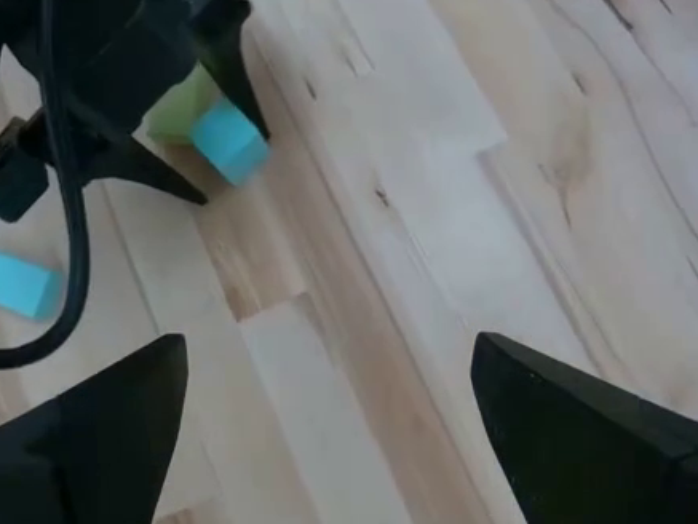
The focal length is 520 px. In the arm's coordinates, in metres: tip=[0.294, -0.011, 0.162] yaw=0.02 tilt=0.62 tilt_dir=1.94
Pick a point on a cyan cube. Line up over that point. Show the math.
Cyan cube: at (230, 141)
Spot straight below the gripper: (382, 372)
Error right in the picture ~ -0.072 m
Error up in the picture ~ 0.119 m
Picture right, in the arm's axes = (cos(yaw), sin(yaw)) = (cos(0.02), sin(0.02)) = (1.000, 0.020)
Picture up, in the arm's axes = (-sin(yaw), cos(yaw)) = (-0.020, 1.000)
Move = error right * picture right + error up * picture up = -0.072 * (1.000, 0.020) + 0.119 * (-0.020, 1.000) = (-0.074, 0.118) m
New position = tip + move = (0.294, -0.011) + (-0.074, 0.118) = (0.220, 0.107) m
Length of the move = sqrt((-0.074)**2 + 0.118**2) = 0.139 m
Lined up before moving (within 0.02 m)? 0.139 >= 0.02, so no
